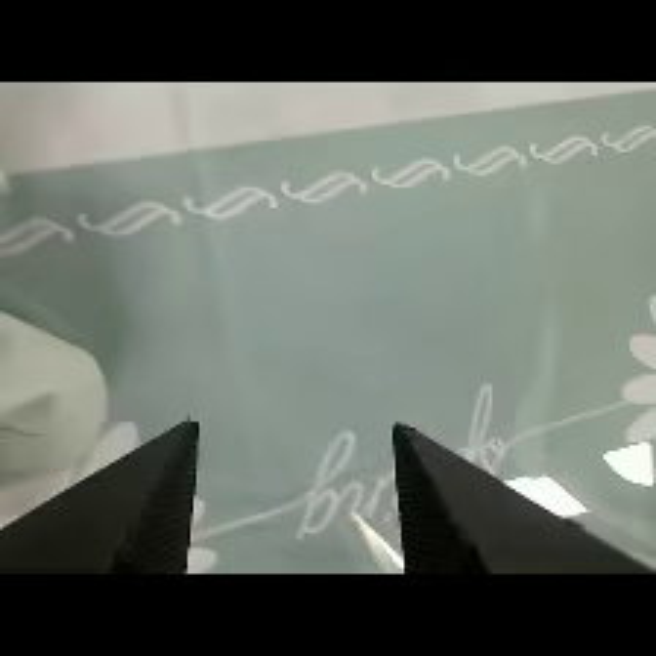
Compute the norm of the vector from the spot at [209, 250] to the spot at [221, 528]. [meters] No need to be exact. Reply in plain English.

Straight-line distance, the spot at [209, 250] to the spot at [221, 528]: 0.10 m.

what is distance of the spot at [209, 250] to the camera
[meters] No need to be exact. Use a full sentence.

The range from the camera to the spot at [209, 250] is 0.24 m.

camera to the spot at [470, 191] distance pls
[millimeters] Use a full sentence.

The camera sees the spot at [470, 191] at a depth of 275 mm.

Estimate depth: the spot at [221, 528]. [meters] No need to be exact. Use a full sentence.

The spot at [221, 528] sits 0.26 m from the camera.

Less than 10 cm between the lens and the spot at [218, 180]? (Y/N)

N

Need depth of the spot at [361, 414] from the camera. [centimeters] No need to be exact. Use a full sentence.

In camera coordinates, the spot at [361, 414] has a depth of 27 cm.

